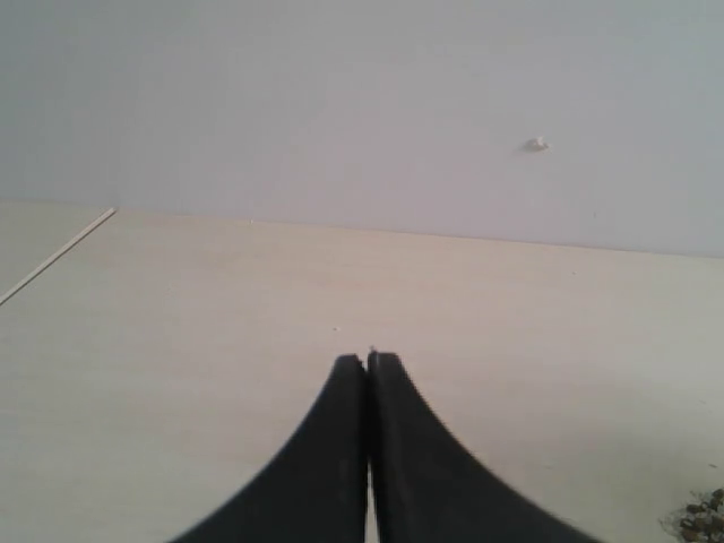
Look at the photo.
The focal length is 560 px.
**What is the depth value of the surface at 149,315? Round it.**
52 cm.

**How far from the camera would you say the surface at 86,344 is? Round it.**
48 cm.

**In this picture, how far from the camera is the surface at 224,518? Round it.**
6 cm.

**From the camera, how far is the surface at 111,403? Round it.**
42 cm.

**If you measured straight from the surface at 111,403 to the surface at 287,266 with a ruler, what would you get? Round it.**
24 cm.

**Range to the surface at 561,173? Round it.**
65 cm.

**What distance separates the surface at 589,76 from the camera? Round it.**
59 cm.

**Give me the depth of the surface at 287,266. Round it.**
61 cm.

